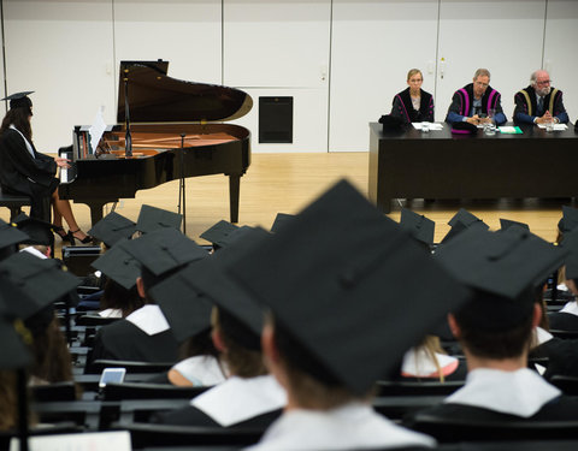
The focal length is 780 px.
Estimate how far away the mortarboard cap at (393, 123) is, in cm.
934.4
